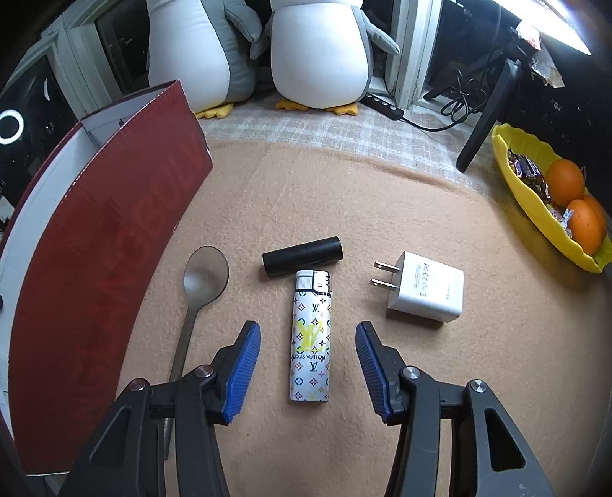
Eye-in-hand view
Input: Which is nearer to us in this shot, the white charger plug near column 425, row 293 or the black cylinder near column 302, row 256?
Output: The white charger plug
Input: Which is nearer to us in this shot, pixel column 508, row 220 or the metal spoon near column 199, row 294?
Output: The metal spoon near column 199, row 294
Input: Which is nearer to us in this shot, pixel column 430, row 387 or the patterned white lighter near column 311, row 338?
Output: Pixel column 430, row 387
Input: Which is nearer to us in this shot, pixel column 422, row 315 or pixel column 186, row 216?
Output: Pixel column 422, row 315
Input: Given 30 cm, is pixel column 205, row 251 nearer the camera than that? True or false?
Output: True
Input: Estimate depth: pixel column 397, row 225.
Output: 18 cm
